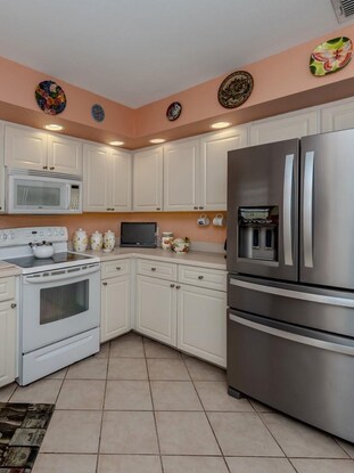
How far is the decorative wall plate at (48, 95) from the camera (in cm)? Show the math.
Endpoints: (50, 80), (50, 115)
True size ~ 29.0 cm
Size in pixels = 115 - 80 = 35 px
Focal length ~ 290 px
Distance from the camera = focal length * true size / size in pixels = 290 * 29.0 / 35 = 240.3 cm
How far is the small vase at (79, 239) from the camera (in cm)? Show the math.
Endpoints: (80, 228), (80, 252)
True size ~ 27.1 cm
Size in pixels = 252 - 228 = 24 px
Distance from the camera = focal length * true size / size in pixels = 290 * 27.1 / 24 = 327.5 cm
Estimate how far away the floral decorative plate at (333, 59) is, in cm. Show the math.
Endpoints: (309, 56), (352, 56)
True size ~ 27.2 cm
Size in pixels = 352 - 309 = 43 px
Distance from the camera = focal length * true size / size in pixels = 290 * 27.2 / 43 = 183.4 cm
